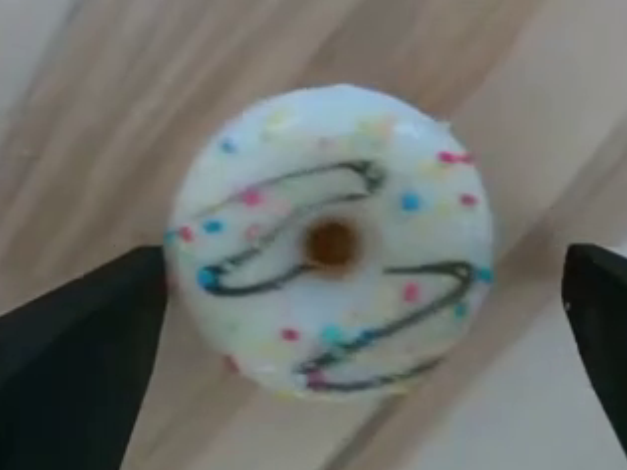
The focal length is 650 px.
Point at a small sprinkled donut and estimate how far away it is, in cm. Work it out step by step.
Location: (331, 239)
Opposite edges: (188, 171), (473, 313)
Size in the image = sqrt((473 - 188)**2 + (313 - 171)**2) = 318 px
True size ~ 5.0 cm
Distance from the camera = focal length * true size / size in the image = 650 * 5.0 / 318 = 10.2 cm
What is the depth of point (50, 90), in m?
0.11
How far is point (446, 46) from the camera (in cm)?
10.8
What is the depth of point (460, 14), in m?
0.11
